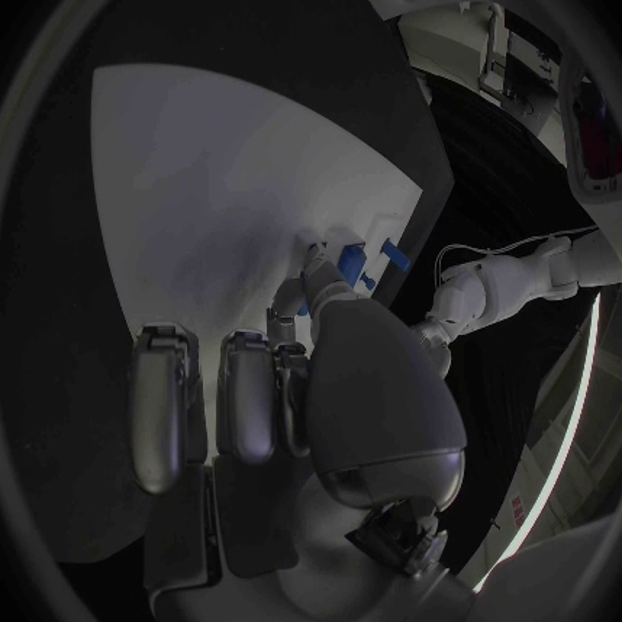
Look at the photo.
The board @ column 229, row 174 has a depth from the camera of 78 millimetres.
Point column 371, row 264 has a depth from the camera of 265 millimetres.
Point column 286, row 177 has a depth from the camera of 102 millimetres.
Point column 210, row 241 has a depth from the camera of 90 millimetres.
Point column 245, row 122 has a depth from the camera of 69 millimetres.
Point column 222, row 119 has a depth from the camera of 62 millimetres.
